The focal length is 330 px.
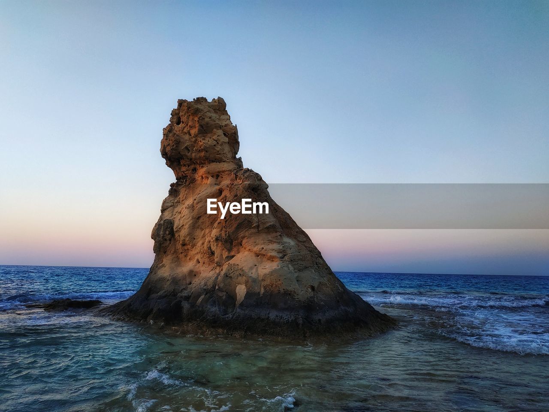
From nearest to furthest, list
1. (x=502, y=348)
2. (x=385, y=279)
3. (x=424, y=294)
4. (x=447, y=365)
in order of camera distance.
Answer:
(x=447, y=365)
(x=502, y=348)
(x=424, y=294)
(x=385, y=279)

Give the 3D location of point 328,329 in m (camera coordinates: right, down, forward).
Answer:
(1.72, 3.93, 10.46)

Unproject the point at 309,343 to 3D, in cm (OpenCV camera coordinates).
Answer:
(103, 406, 970)

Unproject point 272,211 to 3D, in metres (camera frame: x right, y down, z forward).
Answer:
(-0.08, 0.23, 13.22)

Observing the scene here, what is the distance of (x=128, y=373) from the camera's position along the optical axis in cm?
724

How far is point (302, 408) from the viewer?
5465 mm

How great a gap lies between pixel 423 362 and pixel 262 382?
4.40 metres

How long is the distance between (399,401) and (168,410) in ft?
13.0

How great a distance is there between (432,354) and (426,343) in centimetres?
150

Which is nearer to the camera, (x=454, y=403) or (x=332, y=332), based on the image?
(x=454, y=403)

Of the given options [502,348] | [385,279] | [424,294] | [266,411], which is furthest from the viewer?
[385,279]

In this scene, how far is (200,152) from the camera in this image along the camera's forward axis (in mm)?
15125

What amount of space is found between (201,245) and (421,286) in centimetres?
4200

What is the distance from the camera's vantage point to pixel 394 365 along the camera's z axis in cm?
802

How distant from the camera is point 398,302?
23.5 metres

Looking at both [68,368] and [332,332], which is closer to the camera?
[68,368]

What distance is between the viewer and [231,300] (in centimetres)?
1152

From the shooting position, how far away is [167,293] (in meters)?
13.5

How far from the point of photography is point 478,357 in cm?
900

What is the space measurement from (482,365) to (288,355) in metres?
4.87

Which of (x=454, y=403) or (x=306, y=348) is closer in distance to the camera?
(x=454, y=403)

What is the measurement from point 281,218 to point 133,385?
26.9 ft

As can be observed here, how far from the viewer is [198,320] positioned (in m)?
11.6
